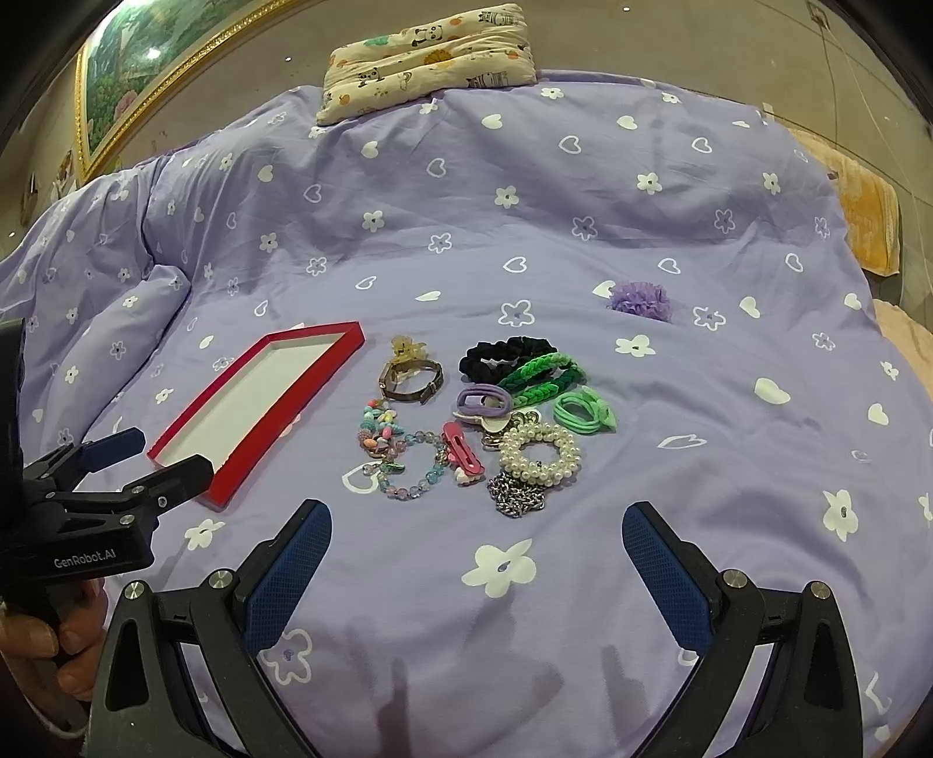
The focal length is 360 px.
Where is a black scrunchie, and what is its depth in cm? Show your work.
Pixel: (516, 351)
Edges: (466, 375), (534, 338)
Span in pixels = √((534 − 466)² + (375 − 338)²) = 77 px
True span ≈ 7.5 cm
Distance = focal length × true span ÷ span in pixels = 360 × 7.5 ÷ 77 = 35.1 cm
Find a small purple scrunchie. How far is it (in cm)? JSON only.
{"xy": [639, 298], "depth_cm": 36.5}
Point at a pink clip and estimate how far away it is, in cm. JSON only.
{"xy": [452, 432], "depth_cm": 28.2}
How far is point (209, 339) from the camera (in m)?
0.574
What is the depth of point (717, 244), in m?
0.440
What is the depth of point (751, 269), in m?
0.412
